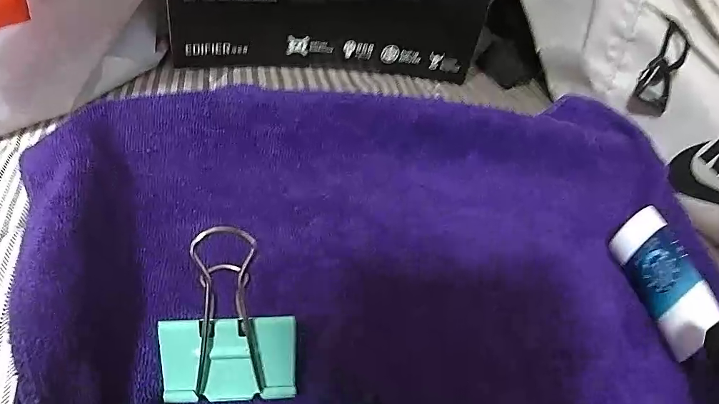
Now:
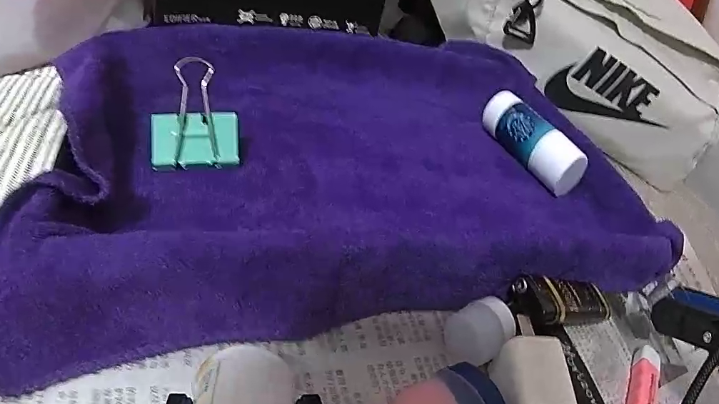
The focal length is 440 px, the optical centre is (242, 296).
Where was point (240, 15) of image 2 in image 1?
[291, 44]
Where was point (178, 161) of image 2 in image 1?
[203, 395]
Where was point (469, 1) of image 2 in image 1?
[588, 41]
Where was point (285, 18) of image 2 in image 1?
[351, 49]
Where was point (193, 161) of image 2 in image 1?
[225, 397]
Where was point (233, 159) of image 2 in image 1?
[288, 392]
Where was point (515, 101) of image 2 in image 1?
[658, 225]
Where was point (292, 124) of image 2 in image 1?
[374, 283]
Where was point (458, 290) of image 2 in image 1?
out of view
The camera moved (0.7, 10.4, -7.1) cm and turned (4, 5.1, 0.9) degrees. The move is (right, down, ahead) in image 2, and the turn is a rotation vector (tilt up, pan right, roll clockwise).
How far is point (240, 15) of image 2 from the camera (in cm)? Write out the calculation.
In image 1: (291, 44)
Lens distortion: too large to triangulate
Depth ≈ 32.8 cm
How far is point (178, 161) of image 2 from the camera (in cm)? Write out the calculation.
In image 1: (203, 395)
Lens distortion: small
Corrected for the turn = (203, 395) rotated by (-4, -5.1, -0.9) degrees = (164, 430)
Parallax in y = 430 - 161 = 269 px
Pixels from centre = 430 - 296 = 134 px
Depth = (focal length · move down - pixels from centre · move ahead) / parallax = (440 · 10.4 - 134 · (-7.1)) / 269 = (4576 - (-951.4)) / 269 = 5527.4 / 269 = 20.5 cm
